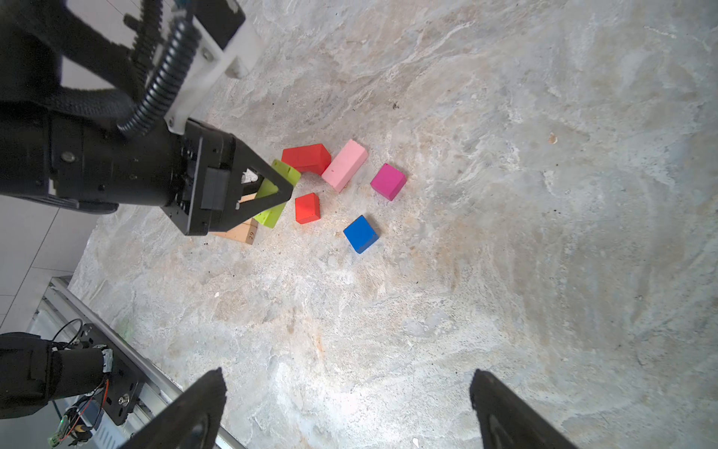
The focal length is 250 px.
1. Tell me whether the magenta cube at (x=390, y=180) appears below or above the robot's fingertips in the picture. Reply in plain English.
In the picture, the magenta cube at (x=390, y=180) is above the robot's fingertips.
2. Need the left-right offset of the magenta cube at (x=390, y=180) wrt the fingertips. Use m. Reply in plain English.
To line the gripper up with the magenta cube at (x=390, y=180), it needs to move 0.054 meters to the right.
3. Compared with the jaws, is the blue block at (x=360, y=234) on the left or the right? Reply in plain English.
Horizontally, the blue block at (x=360, y=234) is offset from the gripper to the right.
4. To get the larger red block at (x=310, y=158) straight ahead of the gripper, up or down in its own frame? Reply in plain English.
To aim directly at the larger red block at (x=310, y=158), the end effector must shift, in its own frame, up.
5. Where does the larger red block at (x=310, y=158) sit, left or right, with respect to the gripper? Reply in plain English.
From the hand's current position, the larger red block at (x=310, y=158) is to the left.
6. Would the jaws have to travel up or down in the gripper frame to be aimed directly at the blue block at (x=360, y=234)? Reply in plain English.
To aim directly at the blue block at (x=360, y=234), the end effector must shift, in its own frame, down.
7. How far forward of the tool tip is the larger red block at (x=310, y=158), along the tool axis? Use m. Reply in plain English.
The fingertips would come level with the larger red block at (x=310, y=158) after a forward move of 0.277 meters.
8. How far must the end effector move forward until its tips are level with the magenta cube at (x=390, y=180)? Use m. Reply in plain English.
To be level with the magenta cube at (x=390, y=180), the gripper must still advance 0.228 meters.
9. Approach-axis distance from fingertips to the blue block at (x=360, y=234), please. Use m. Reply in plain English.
The forward distance from the fingertips along the tool axis to the blue block at (x=360, y=234) is 0.200 meters.
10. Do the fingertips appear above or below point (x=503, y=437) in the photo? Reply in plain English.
In the photo, the fingertips are above point (x=503, y=437).
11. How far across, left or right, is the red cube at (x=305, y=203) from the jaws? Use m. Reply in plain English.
The arm's lateral step to align the jaws with the red cube at (x=305, y=203) is 0.050 meters to the left.
